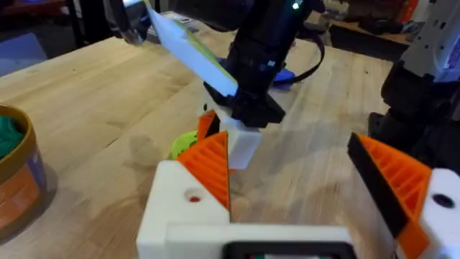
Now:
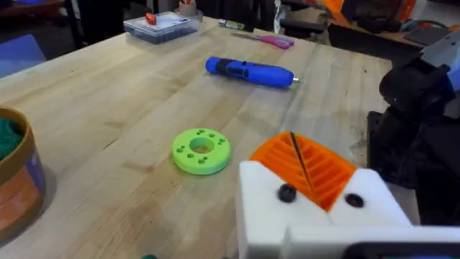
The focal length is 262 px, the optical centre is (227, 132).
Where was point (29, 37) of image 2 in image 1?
[31, 36]
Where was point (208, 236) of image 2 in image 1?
hidden
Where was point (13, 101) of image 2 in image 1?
[14, 100]
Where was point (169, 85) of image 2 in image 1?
[170, 85]
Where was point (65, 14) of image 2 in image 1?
[67, 13]
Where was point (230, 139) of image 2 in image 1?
hidden
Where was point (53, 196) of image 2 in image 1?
[54, 194]
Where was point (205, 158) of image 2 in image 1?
hidden
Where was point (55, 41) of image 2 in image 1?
[57, 40]
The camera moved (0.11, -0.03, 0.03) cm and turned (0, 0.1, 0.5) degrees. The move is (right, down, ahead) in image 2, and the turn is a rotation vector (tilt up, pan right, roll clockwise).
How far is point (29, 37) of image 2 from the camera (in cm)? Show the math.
Match in image 1: (31, 36)
Lens distortion: small
Corrected for the turn = (31, 36) rotated by (0, -0.1, -0.5) degrees = (29, 38)
Parallax in y = 38 - 37 = 1 px, too small to triangulate
Depth ~ 139.5 cm
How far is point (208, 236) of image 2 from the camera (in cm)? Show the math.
Match in image 1: hidden, so can't triangulate
Depth ~ 30.4 cm
